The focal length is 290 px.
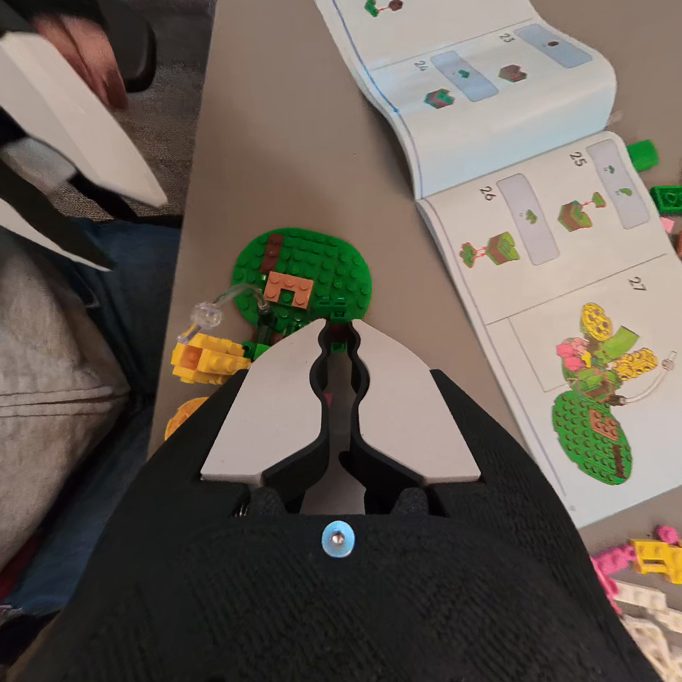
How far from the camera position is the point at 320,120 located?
182 millimetres

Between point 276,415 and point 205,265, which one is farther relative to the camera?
point 205,265

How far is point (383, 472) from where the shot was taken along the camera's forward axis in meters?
0.068

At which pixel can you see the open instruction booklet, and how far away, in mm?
(517,221), 167 mm

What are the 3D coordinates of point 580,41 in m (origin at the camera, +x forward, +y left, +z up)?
(0.187, -0.157, 0.196)

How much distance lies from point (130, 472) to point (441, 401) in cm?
32.1

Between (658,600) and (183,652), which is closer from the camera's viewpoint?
(183,652)

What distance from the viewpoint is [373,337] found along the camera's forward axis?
11.2 cm

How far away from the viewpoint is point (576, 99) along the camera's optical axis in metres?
0.162

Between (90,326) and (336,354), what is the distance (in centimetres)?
22.7

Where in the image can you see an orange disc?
[182,417]

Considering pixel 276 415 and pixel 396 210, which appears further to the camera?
pixel 396 210

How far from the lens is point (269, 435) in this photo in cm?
7.3

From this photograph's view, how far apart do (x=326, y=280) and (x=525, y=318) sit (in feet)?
0.375

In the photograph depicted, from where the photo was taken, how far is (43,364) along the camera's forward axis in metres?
0.199

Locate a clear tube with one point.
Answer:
[236,291]

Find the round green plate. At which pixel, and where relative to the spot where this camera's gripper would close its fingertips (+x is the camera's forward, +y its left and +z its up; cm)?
(324,265), offset (1.5, 0.9, 3.3)

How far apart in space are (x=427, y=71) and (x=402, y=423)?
0.217 meters

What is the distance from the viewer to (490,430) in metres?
0.074

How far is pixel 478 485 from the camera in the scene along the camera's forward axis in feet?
0.204

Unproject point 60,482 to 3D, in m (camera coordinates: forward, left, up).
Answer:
(0.210, 0.206, -0.104)
